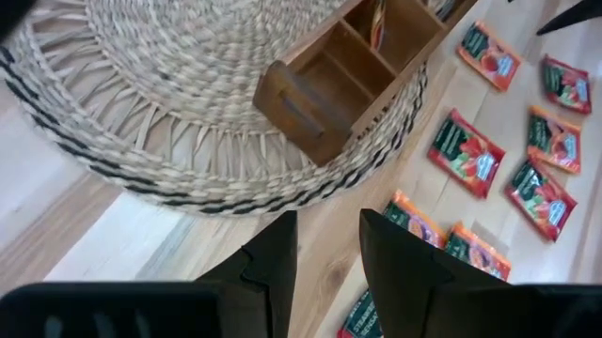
the spot at (157,68) rearward offset from the spot at (372,275):
144 mm
the spot at (321,67) rearward offset from the spot at (125,212):
55 mm
the spot at (485,119) rearward offset from the spot at (258,183):
89 mm
the spot at (195,156) range from camera:
229 mm
